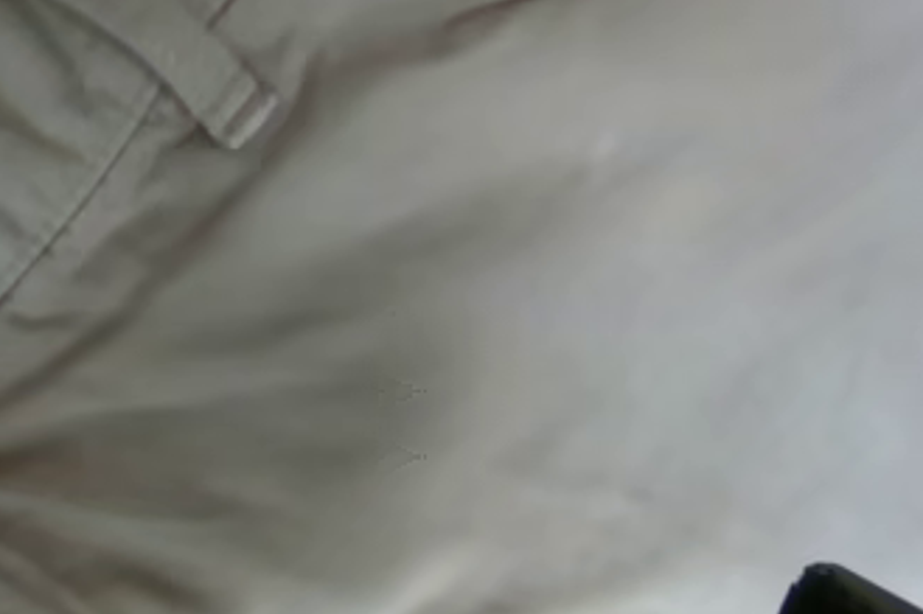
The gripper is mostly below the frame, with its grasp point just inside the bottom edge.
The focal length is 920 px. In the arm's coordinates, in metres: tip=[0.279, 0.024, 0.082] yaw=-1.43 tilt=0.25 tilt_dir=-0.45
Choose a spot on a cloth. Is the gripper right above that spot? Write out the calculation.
Cloth: at (396, 214)
Where the gripper would land: (284, 329)
Gap right in the image: about 0.023 m
Gap up in the image: about 0.024 m
Image right, in the arm's axes = (cos(yaw), sin(yaw)) = (cos(-1.43), sin(-1.43)) = (0.140, -0.990)
Image up, in the arm's axes = (-sin(yaw), cos(yaw)) = (0.990, 0.140)
Move = gap right * image right + gap up * image up = 0.023 * (0.140, -0.990) + 0.024 * (0.990, 0.140) = (0.027, -0.019) m
New position = tip + move = (0.279, 0.024) + (0.027, -0.019) = (0.306, 0.005) m
Length of the move = sqrt(0.027^2 + (-0.019)^2) = 0.033 m
Lined up (within 0.02 m)? 0.033 >= 0.02, so no
